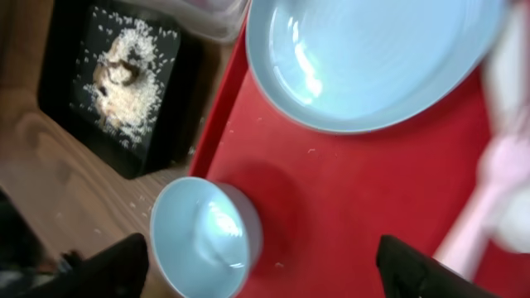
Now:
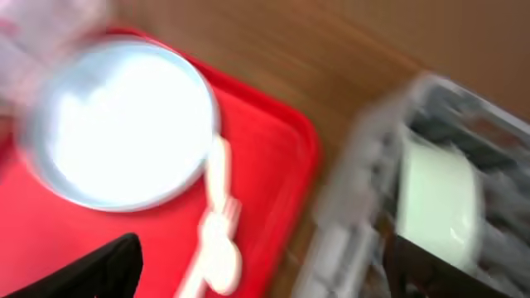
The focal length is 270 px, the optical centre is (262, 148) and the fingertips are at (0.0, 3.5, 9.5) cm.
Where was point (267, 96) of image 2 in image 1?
out of view
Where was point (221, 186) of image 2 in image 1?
[515, 91]
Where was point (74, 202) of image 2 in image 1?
[295, 121]
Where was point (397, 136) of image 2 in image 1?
out of view
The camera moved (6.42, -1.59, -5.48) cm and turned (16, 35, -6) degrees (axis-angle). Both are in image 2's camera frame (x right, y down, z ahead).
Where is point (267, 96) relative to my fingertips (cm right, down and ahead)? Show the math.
In image 1: out of view, so can't triangulate
Estimated depth ≈ 31.5 cm
Right of the camera = (x − centre x) × depth / focal length = (267 − 262) × 31.5 / 270 = 0.6 cm
Down from the camera = (y − centre y) × depth / focal length = (96 − 148) × 31.5 / 270 = -6.1 cm
From the fingertips = (right, down, depth) − fingertips = (0.6, -6.1, 31.5) − (0.0, 3.5, 9.5) = (0.6, -9.6, 22.0) cm
Between the fingers? no
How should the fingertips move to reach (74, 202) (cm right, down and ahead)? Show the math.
In image 1: (295, 121)
Lens distortion: too large to triangulate
Estimated depth ≈ 25.5 cm
Right of the camera ≈ -18.0 cm
Down from the camera ≈ 5.2 cm
From the fingertips = (right, down, depth) − fingertips = (-18.0, 5.2, 25.5) − (0.0, 3.5, 9.5) = (-18.0, 1.7, 16.0) cm
Between the fingers? no
